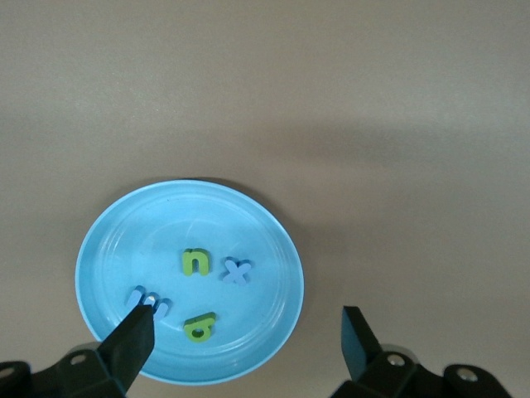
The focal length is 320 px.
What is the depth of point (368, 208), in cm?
30.3
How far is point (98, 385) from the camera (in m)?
0.085
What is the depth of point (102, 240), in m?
0.280
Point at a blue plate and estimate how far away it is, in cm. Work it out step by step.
Pixel: (249, 283)
Endpoints: (103, 213), (278, 349)
Span in the image = sqrt((278 - 103)^2 + (349 - 213)^2) = 222 px
Real span: about 19.7 cm
Distance from the camera = focal length * real span / span in the image = 320 * 19.7 / 222 = 28.4 cm
